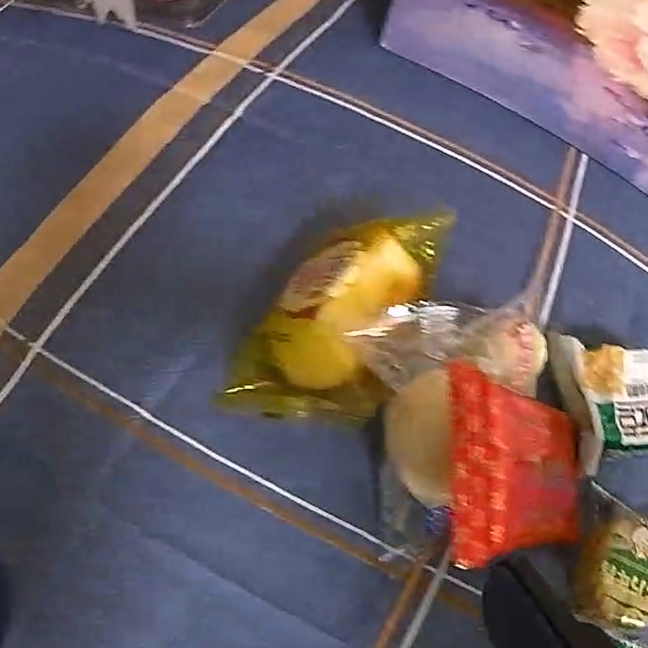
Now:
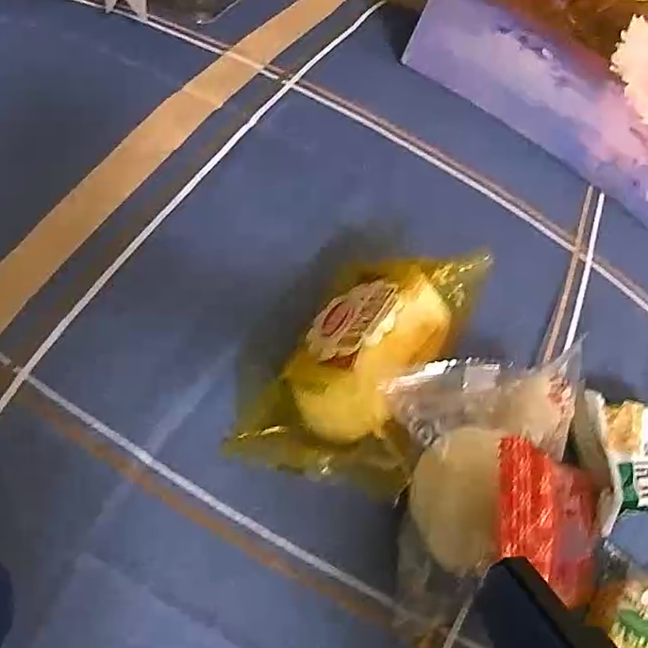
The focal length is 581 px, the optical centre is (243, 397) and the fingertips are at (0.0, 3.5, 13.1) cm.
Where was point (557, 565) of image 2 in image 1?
[539, 504]
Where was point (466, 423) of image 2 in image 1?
[432, 365]
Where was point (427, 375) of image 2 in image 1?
[393, 323]
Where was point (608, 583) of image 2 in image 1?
[597, 523]
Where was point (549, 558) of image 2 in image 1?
[530, 499]
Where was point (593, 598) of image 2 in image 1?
[581, 538]
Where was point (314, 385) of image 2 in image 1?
[283, 335]
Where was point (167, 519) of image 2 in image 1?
[164, 468]
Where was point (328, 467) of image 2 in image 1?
[306, 411]
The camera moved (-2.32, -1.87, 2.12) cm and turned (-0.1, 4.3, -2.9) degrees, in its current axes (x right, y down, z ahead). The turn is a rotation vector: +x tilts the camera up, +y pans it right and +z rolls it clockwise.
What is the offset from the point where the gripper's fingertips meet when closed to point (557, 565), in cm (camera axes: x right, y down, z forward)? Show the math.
Same point in image 1: (539, 504)
Lens distortion: too large to triangulate
Estimated depth ≈ 17.8 cm
Right of the camera ≈ 11.1 cm
Down from the camera ≈ 5.9 cm
From the fingertips = (right, down, depth) - fingertips = (11.1, 5.9, 17.8) - (0.0, 3.5, 13.1) = (11.1, 2.4, 4.7) cm
Would the fingertips close on that exact spot? no
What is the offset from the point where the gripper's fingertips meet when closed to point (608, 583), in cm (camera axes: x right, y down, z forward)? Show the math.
Same point in image 1: (597, 523)
Lens distortion: too large to triangulate
Estimated depth ≈ 21.0 cm
Right of the camera ≈ 16.1 cm
Down from the camera ≈ 8.2 cm
From the fingertips = (right, down, depth) - fingertips = (16.1, 8.2, 21.0) - (0.0, 3.5, 13.1) = (16.1, 4.7, 7.9) cm
Would the fingertips close on that exact spot? no
